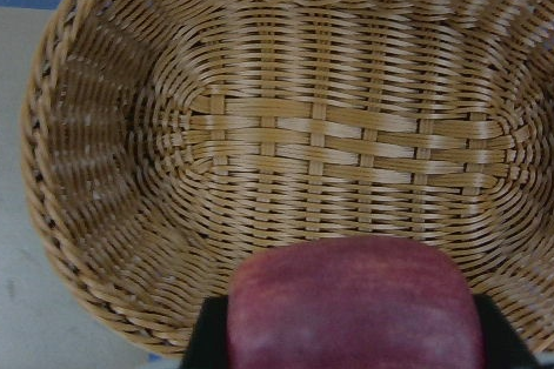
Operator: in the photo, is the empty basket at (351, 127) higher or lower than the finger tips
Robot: higher
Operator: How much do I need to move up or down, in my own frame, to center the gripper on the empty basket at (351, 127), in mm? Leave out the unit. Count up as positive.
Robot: 37
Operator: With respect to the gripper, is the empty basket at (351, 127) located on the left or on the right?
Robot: right
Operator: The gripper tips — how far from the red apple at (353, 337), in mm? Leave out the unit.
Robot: 28
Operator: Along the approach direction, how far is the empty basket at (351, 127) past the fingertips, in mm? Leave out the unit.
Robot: 179
